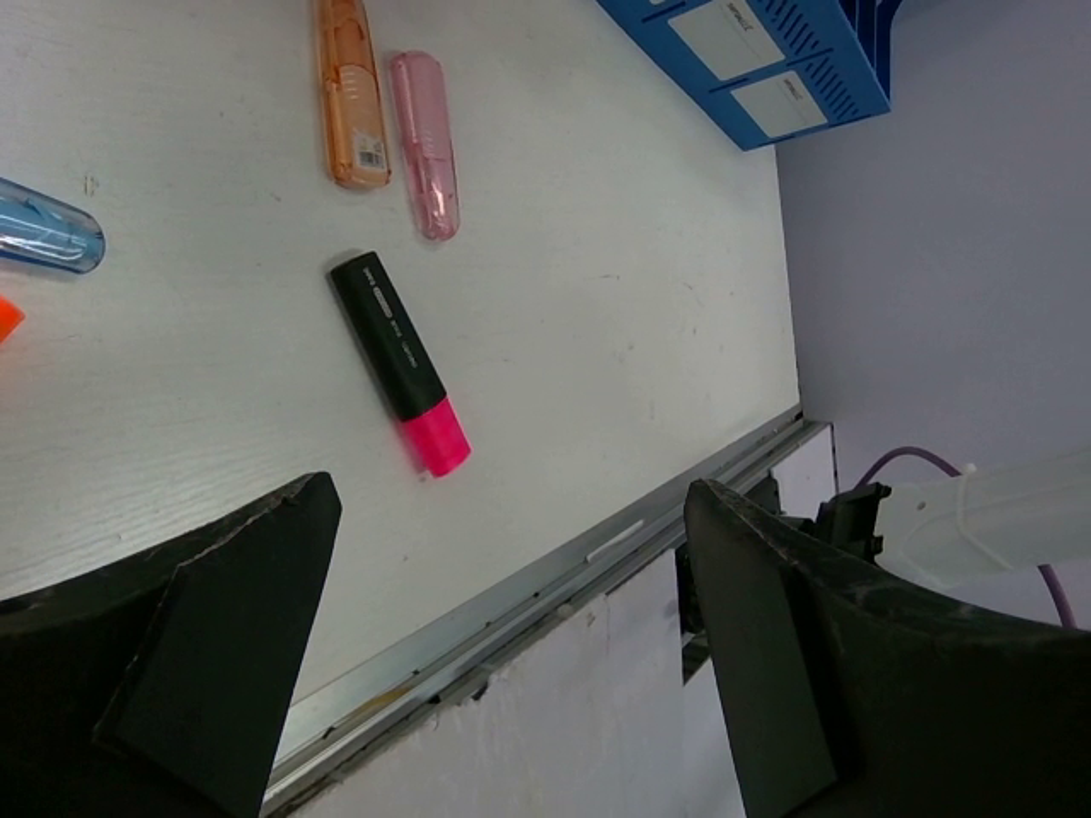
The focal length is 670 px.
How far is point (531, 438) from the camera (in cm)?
38.4
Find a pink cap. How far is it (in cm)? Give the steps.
Location: (437, 438)
Opposite edges: (424, 413), (455, 468)
Span in the image = sqrt((455 - 424)^2 + (468 - 413)^2) = 63 px
True span ≈ 3.1 cm
Depth = focal length * true span / span in the image = 670 * 3.1 / 63 = 33.0 cm
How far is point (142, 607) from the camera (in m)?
0.078
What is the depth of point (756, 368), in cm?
63.9
